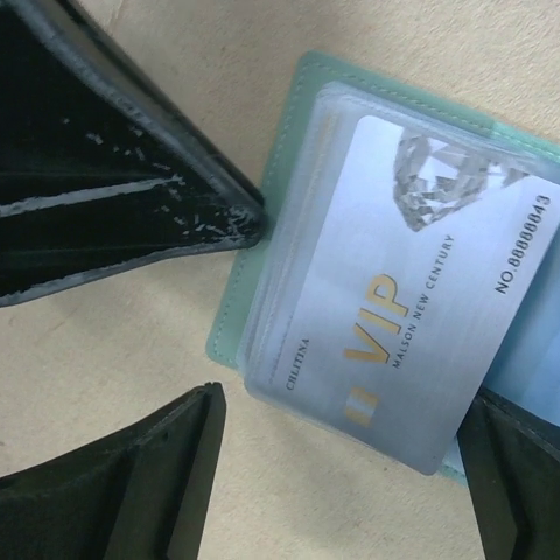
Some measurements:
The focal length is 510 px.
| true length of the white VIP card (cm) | 9 |
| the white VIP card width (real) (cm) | 5 |
